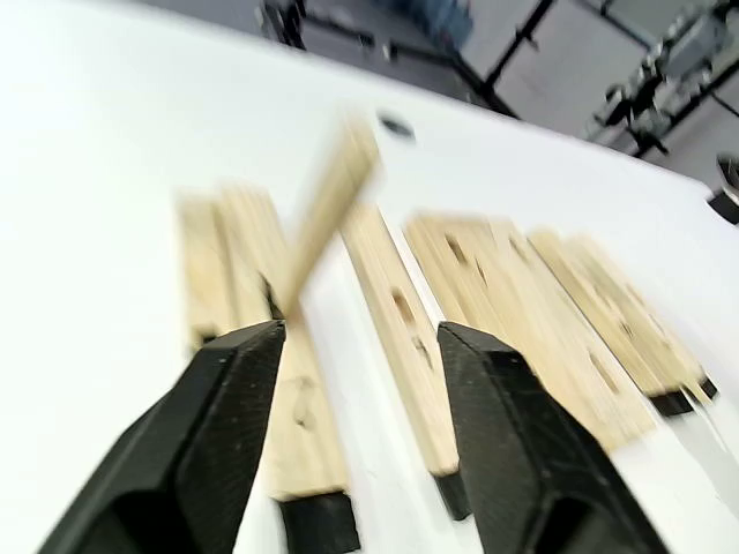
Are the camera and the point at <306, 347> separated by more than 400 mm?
No.
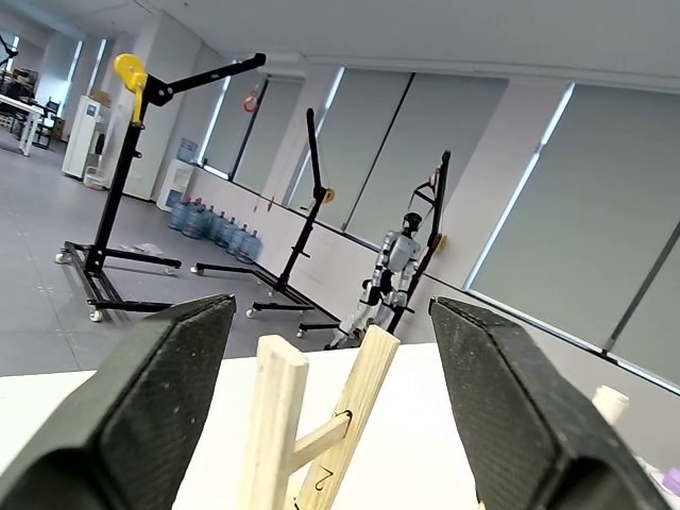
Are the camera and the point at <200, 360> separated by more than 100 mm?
No.
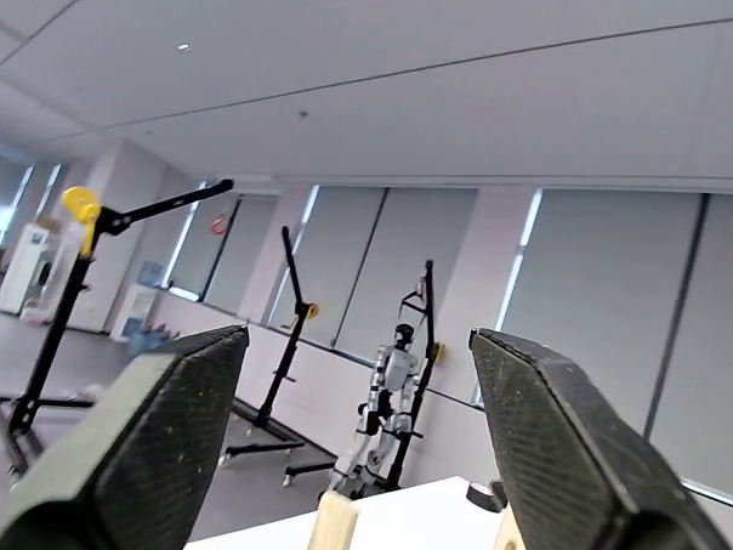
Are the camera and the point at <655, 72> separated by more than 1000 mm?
Yes.
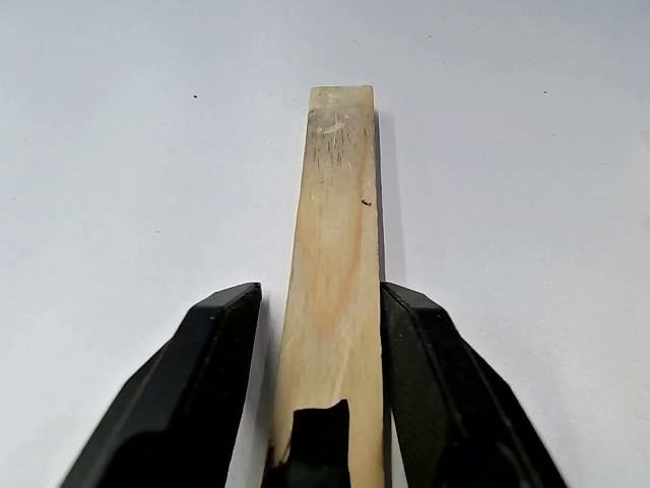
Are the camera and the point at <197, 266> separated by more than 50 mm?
Yes.
